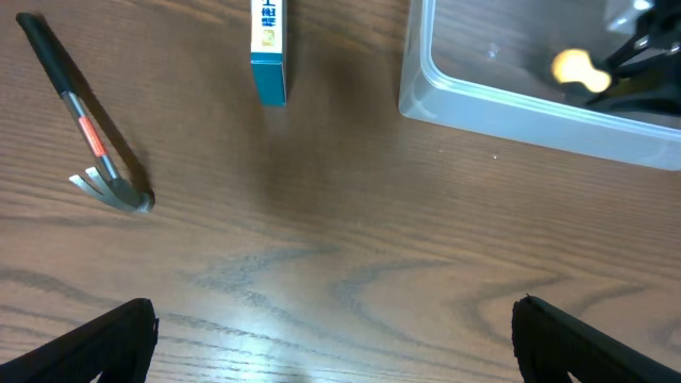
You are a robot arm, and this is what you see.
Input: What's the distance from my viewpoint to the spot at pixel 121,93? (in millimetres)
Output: 285
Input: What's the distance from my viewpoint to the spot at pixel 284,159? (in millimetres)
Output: 297
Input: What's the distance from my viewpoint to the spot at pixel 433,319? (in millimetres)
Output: 297
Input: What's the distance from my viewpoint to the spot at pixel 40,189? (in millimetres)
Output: 267
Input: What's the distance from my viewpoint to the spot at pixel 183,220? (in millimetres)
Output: 279
